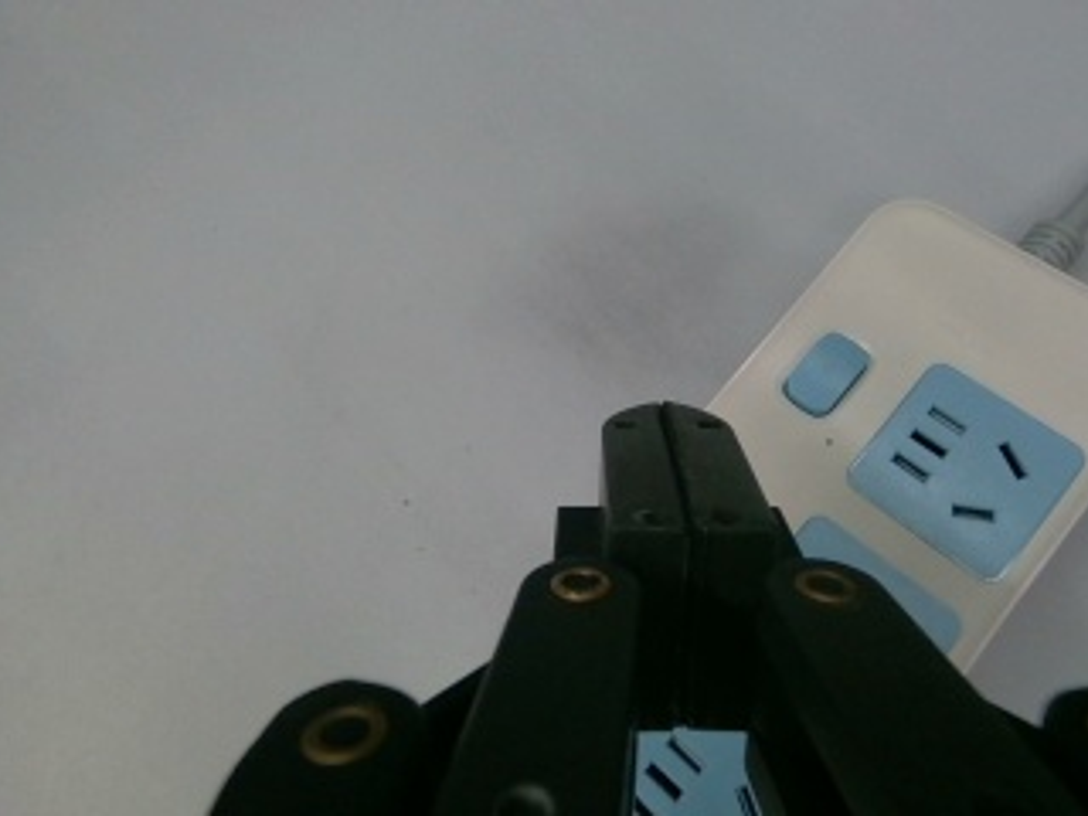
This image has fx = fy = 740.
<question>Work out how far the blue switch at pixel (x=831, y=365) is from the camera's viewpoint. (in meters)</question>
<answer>0.157 m</answer>
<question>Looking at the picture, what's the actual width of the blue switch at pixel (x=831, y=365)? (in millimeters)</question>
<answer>11 mm</answer>
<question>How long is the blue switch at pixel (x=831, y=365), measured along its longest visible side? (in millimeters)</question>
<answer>18 mm</answer>
